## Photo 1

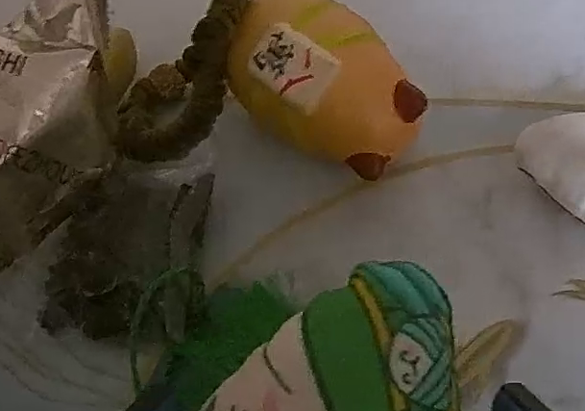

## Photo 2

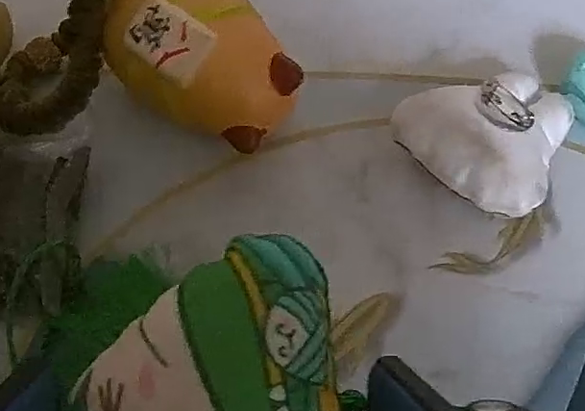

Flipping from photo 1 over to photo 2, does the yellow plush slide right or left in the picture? Left
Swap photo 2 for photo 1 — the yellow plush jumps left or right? Right
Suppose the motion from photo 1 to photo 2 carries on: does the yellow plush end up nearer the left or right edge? Left
